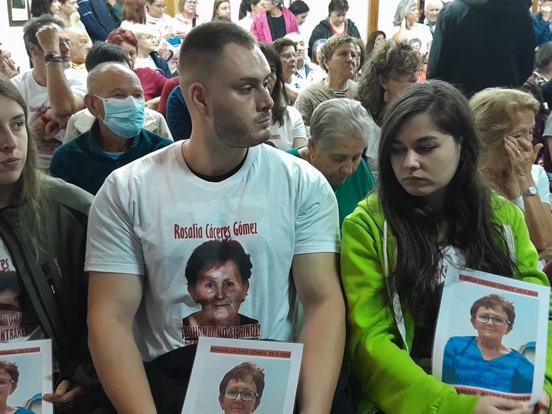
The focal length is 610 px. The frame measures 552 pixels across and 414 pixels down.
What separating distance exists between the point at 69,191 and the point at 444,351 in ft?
3.84

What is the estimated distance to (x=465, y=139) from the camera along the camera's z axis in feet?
5.51

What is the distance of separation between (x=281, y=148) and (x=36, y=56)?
1.52m

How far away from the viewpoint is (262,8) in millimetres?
8072

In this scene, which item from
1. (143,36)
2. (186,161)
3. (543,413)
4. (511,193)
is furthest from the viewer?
(143,36)

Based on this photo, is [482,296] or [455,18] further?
[455,18]

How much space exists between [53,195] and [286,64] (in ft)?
10.4

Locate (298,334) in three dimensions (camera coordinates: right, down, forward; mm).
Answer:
(65, 366, 1747)

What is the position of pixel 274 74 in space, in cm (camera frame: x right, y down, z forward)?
(-1, -69, 321)

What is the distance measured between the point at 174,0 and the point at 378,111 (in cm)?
786

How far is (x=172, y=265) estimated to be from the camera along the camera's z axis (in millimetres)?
1587

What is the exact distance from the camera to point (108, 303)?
156 cm

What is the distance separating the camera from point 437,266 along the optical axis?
5.25ft

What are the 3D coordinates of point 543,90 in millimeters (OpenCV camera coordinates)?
(2154, -936, 4824)

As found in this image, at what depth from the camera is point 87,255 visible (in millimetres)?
1610

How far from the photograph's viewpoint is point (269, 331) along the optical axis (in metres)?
1.66

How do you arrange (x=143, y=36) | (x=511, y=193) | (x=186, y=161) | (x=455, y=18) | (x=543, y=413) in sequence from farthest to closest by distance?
(x=143, y=36) → (x=455, y=18) → (x=511, y=193) → (x=186, y=161) → (x=543, y=413)

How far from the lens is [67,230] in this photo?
1787mm

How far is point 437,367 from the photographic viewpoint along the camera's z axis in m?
1.47

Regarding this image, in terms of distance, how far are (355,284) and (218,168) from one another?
1.59 feet

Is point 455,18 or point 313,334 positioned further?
point 455,18

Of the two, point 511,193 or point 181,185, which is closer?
point 181,185

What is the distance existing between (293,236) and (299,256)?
6 centimetres
